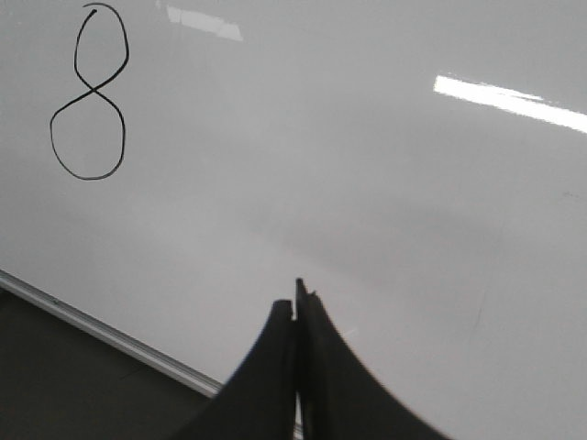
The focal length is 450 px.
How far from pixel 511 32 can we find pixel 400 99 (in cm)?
7.3

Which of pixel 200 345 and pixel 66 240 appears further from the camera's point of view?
pixel 66 240

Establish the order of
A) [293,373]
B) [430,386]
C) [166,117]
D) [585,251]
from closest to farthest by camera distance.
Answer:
[293,373], [585,251], [430,386], [166,117]

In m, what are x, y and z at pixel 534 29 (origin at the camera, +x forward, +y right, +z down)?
(0.267, 0.143, -0.105)

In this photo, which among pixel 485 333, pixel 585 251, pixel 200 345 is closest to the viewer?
pixel 585 251

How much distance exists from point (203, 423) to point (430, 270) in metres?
0.276

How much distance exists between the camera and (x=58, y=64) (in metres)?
0.399

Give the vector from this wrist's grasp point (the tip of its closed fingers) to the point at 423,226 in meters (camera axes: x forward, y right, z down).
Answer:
(0.196, 0.089, -0.020)

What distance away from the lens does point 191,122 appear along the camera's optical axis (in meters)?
0.363

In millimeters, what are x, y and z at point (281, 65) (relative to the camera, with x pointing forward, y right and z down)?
(326, -7, -104)

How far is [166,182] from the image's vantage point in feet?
1.261

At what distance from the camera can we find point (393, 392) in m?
0.348

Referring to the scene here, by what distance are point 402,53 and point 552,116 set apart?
0.323 feet

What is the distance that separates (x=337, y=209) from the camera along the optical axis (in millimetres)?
333

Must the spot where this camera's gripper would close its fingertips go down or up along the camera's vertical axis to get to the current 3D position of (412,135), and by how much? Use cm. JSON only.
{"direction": "up", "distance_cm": 8.2}

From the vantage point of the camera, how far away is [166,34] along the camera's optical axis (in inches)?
14.00

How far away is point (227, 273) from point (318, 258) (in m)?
0.084

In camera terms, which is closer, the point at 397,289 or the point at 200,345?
the point at 397,289

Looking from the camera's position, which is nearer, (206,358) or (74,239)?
(206,358)

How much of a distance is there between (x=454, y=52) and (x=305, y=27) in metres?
0.100

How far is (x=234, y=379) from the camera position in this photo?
0.077 metres

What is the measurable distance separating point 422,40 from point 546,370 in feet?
0.763

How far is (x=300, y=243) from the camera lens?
0.350 meters

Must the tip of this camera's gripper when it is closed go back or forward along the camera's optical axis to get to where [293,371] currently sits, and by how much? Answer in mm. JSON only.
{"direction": "back", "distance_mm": 34}

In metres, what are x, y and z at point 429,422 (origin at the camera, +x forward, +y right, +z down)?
(0.343, 0.105, 0.160)

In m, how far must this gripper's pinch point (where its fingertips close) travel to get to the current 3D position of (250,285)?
0.262

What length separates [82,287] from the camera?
0.447 m
